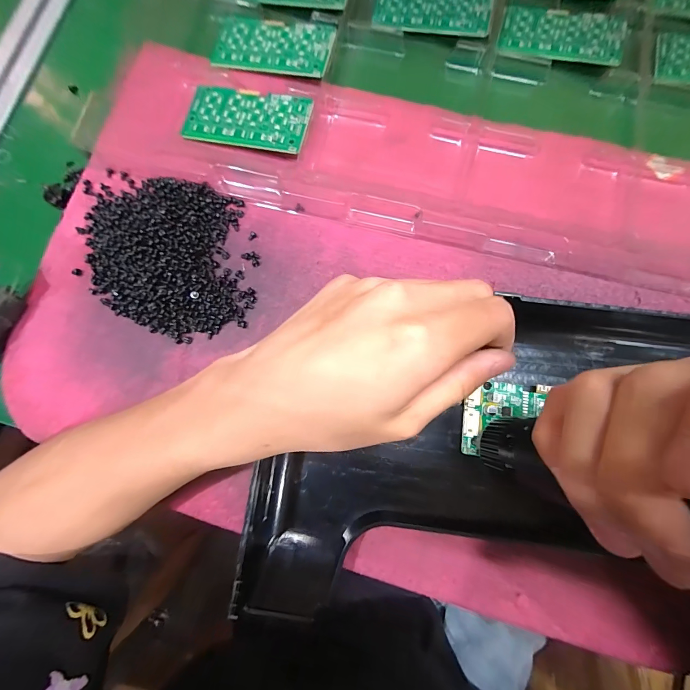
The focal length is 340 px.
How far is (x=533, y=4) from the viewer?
0.287 m

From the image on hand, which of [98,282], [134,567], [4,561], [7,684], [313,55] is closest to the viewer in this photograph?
[7,684]

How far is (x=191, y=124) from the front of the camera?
263 mm

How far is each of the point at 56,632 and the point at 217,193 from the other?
0.287 meters

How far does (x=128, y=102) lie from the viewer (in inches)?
10.56

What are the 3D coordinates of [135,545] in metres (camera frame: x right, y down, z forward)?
(-0.414, 0.398, 0.683)

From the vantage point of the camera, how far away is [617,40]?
272 millimetres

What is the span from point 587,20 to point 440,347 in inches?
13.49

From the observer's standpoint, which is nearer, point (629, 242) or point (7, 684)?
point (7, 684)

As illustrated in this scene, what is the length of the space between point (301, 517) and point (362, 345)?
137mm

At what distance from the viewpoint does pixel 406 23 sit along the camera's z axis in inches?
11.16

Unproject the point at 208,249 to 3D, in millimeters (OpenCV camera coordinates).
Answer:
(-98, -69, 248)

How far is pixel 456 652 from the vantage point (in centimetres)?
33.9

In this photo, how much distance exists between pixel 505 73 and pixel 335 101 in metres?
0.142

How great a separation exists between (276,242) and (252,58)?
156 millimetres

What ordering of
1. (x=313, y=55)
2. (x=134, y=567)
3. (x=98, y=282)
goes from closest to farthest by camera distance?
(x=98, y=282) < (x=313, y=55) < (x=134, y=567)

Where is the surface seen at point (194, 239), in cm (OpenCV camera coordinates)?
(-10.7, -7.5, 24.5)

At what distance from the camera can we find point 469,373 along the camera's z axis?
0.153 meters

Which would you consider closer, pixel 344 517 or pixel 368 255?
pixel 344 517

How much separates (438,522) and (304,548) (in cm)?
8.3

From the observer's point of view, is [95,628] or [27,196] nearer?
[95,628]

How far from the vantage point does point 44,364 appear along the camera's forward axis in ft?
0.770

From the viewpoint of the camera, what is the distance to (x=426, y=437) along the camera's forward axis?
8.74 inches
